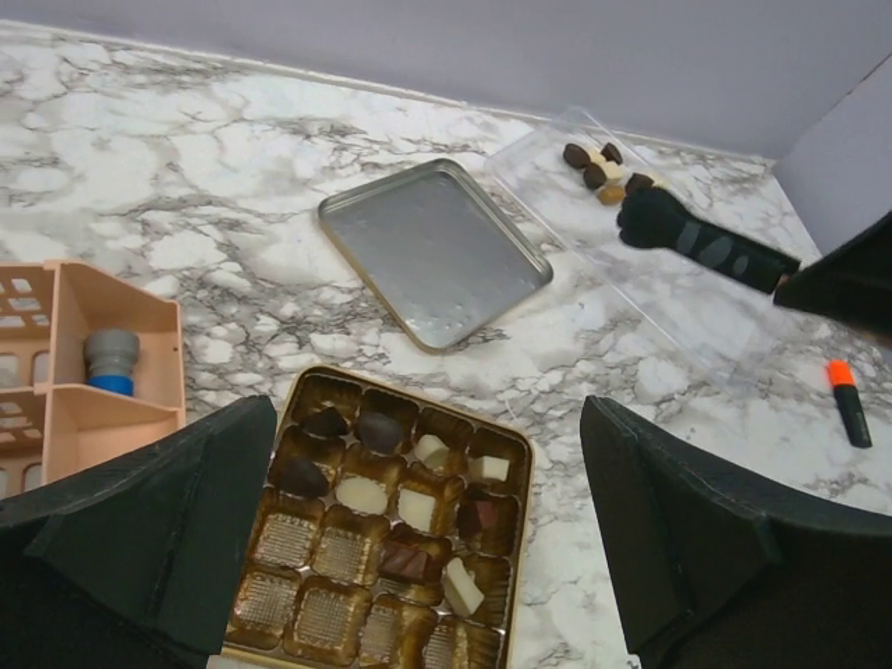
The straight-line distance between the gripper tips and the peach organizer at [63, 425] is 0.26m.
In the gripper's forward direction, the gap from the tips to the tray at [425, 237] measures 0.35m.
